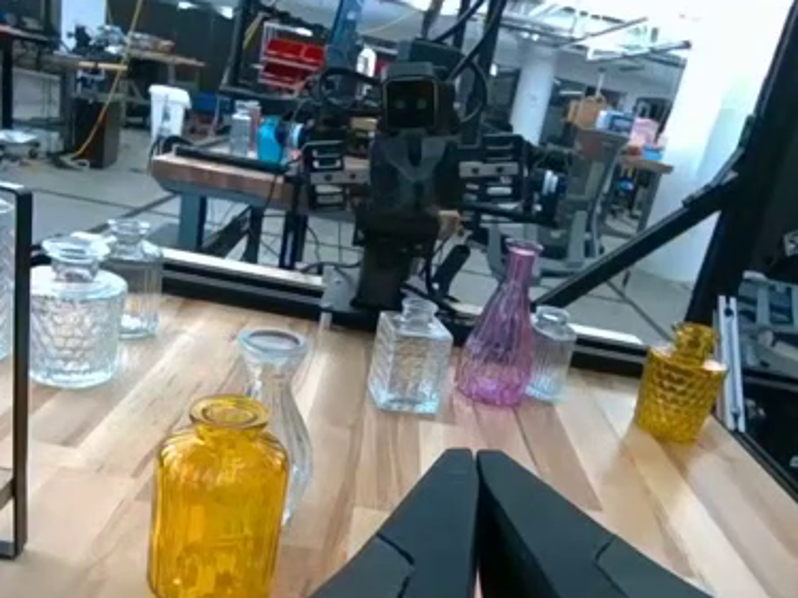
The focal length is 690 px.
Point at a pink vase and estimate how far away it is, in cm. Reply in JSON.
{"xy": [496, 352], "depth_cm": 62.3}
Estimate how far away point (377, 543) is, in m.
0.07
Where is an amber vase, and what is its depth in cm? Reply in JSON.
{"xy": [224, 460], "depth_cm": 30.2}
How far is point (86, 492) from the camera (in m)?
0.39
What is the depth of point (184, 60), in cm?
416.3
